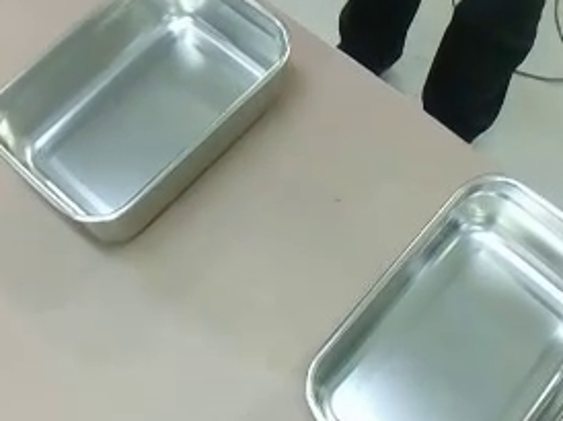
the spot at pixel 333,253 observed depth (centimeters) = 46.7
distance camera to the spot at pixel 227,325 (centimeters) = 44.7
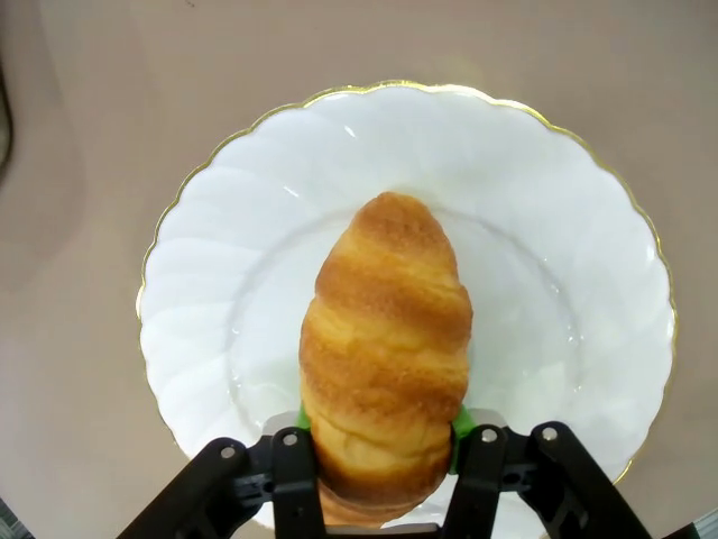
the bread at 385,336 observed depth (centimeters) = 10.4
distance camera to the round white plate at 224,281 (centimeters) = 14.7
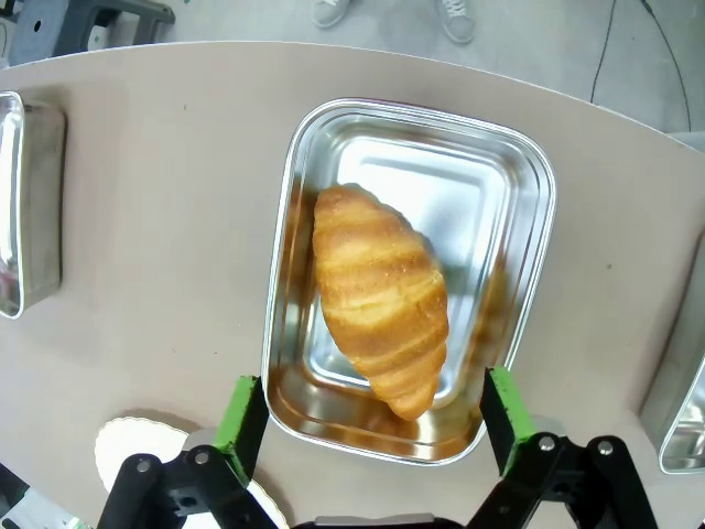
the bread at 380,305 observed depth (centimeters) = 19.7
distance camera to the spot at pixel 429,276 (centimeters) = 19.9
